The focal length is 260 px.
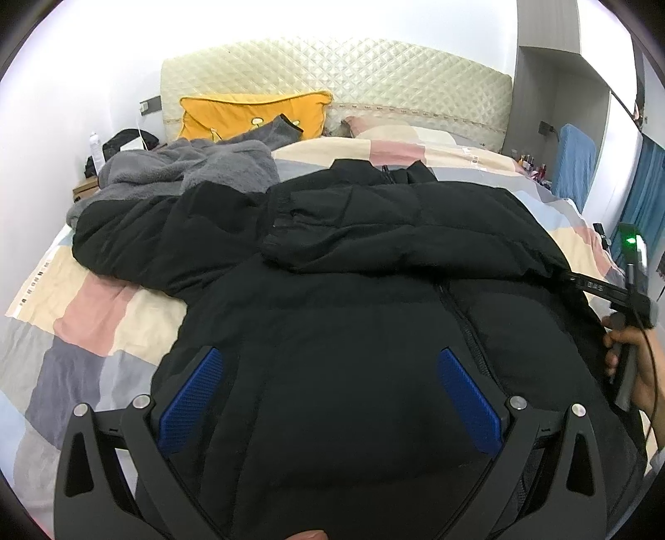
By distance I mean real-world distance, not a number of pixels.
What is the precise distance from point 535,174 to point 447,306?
151.3 cm

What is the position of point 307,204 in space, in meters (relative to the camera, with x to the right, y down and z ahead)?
(-0.027, -0.088, 0.316)

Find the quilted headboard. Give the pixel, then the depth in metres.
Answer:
[353, 79], 0.850 metres

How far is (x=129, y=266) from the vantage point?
0.28 m

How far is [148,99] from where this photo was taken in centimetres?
83.9

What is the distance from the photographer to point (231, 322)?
0.22m

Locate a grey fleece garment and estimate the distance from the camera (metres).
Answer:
[187, 166], 0.461 metres

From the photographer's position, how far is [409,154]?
675 mm

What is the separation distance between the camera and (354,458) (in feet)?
0.40

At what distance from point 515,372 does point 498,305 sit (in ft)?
0.28

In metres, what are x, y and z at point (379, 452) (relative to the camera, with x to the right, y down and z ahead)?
(0.030, 0.106, 0.123)

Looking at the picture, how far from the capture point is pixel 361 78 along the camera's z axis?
0.85 m

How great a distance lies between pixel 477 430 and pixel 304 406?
115 mm

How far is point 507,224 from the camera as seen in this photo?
27.0 cm

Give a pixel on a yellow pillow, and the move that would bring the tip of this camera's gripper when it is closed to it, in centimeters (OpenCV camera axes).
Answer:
[249, 114], offset (-30.3, -64.1, 67.9)

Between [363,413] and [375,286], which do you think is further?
[375,286]

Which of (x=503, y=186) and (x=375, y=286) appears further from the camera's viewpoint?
(x=503, y=186)

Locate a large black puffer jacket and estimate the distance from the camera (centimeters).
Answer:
(353,299), 24.2 centimeters

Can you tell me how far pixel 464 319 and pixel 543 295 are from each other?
16.2 centimetres

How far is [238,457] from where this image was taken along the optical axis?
124 millimetres

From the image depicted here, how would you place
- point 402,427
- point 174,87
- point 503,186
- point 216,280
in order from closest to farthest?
point 402,427, point 216,280, point 503,186, point 174,87
